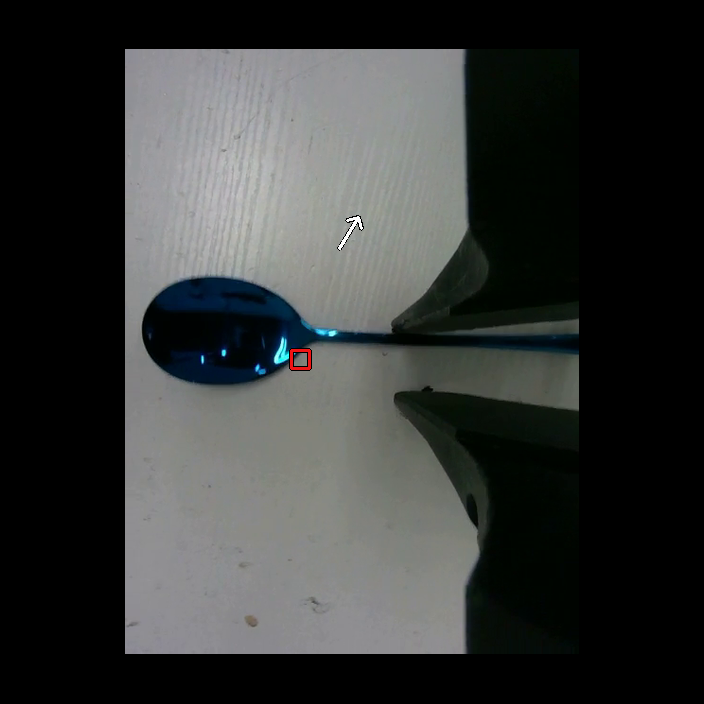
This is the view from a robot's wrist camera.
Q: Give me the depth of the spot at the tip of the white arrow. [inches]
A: 5.8
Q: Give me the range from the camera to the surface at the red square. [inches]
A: 5.9
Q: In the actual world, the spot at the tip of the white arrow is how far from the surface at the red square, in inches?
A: 2.4
